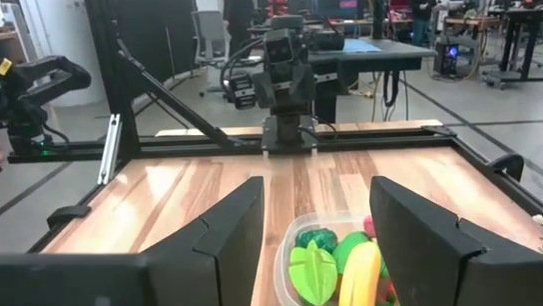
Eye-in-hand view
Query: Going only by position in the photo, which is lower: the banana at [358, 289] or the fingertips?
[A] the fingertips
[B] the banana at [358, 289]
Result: B
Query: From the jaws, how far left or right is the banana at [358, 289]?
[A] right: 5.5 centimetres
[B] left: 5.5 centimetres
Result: A
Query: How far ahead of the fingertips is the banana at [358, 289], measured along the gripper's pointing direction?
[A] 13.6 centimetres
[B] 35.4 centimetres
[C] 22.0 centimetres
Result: A
